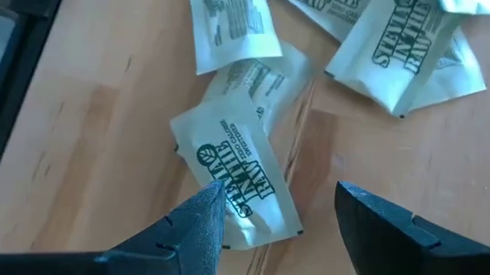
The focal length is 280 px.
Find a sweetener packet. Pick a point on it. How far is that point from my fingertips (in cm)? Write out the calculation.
Where the fingertips would meet: at (284, 191), depth ≈ 10.9 cm
Sweetener packet: at (390, 51), depth ≈ 10.9 cm
Ahead = object depth − fingertip depth = 10.9 − 10.9 = 0.0 cm
Right of the fingertips ≈ 4.1 cm
Down from the fingertips ≈ -5.4 cm
Distance = √(ahead² + right² + down²) = √(0.0² + 4.1² + (-5.4)²) = 6.8 cm
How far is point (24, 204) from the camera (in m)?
0.13
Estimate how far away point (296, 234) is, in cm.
11.1
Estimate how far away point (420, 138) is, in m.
0.11
